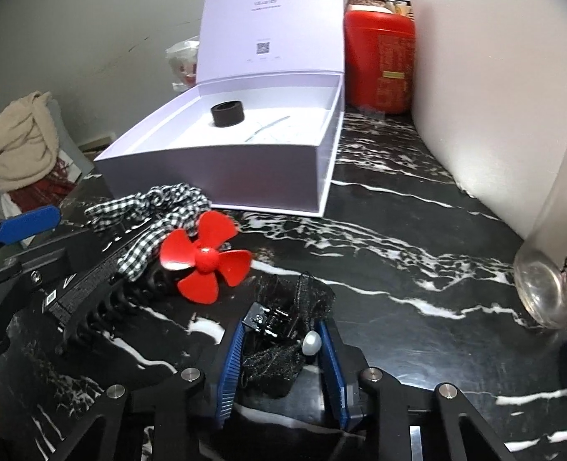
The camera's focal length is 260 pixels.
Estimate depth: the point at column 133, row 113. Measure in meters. Around 0.688 meters.
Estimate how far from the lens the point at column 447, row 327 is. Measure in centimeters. Close to 11.8 centimeters.
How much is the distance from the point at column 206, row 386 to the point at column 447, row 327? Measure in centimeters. Just about 13.0 centimeters.
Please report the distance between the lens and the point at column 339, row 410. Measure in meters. Maybe 0.062 meters.
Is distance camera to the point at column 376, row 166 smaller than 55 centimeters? Yes
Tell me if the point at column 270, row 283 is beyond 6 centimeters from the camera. Yes
